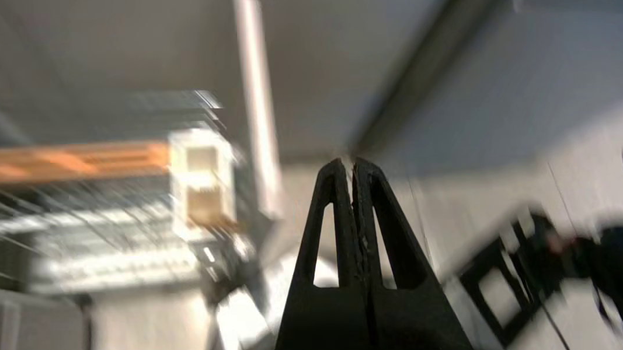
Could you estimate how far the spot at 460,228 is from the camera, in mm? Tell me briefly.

The distance between the lens and the spot at 460,228 is 1269 mm.

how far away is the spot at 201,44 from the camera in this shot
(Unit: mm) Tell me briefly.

The spot at 201,44 sits 637 mm from the camera.

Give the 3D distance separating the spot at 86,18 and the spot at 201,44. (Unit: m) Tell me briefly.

The distance separating the spot at 86,18 and the spot at 201,44 is roughly 0.166 m.

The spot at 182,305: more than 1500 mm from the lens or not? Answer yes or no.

No

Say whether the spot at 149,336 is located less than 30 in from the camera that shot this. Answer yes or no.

No

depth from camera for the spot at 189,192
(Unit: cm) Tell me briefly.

The spot at 189,192 lies at roughly 58.1 cm from the camera.

